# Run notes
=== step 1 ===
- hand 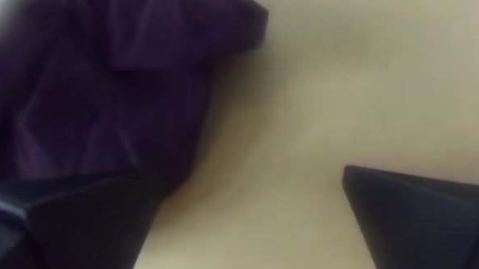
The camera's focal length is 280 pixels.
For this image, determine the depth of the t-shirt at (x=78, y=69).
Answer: about 10.5 centimeters
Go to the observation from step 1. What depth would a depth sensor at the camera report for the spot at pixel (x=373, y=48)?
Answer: about 15.8 centimeters
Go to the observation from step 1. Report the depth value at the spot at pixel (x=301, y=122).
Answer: about 15.4 centimeters
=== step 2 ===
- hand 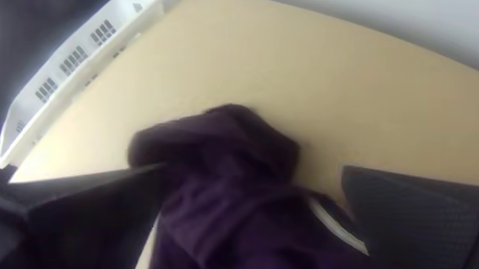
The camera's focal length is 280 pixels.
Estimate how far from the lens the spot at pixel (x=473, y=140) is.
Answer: about 20.6 centimeters
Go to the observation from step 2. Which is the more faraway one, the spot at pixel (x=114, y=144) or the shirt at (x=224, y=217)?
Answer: the spot at pixel (x=114, y=144)
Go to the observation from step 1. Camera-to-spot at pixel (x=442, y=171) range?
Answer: about 13.5 centimeters
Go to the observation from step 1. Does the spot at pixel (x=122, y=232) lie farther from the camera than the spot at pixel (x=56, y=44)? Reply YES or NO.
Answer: NO
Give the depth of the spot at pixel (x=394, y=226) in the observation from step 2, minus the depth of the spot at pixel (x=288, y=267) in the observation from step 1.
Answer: -6.8 centimeters
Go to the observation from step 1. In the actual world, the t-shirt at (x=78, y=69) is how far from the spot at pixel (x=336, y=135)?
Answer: about 13.5 centimeters
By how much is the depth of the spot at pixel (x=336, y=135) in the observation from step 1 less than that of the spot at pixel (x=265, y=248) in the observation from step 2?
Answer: 5.3 centimeters
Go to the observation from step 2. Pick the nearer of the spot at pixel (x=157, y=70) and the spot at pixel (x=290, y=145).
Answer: the spot at pixel (x=290, y=145)
